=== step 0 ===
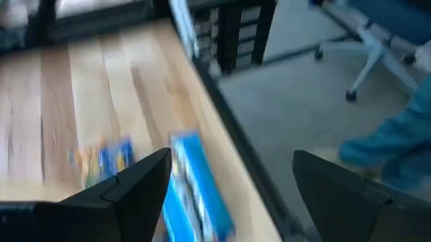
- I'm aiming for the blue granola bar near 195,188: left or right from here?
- Hmm, left.
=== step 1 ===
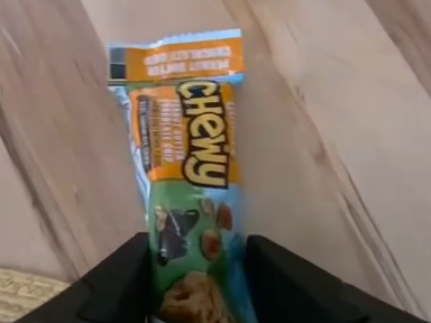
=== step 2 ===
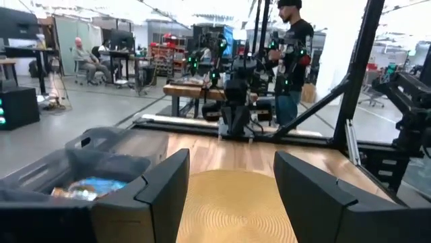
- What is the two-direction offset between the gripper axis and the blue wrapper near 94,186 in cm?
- It needs 22.9 cm left and 18.1 cm down.
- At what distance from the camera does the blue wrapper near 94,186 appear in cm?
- The depth is 38.5 cm.
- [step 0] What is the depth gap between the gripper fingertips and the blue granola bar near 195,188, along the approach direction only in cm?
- 9.8 cm or so.
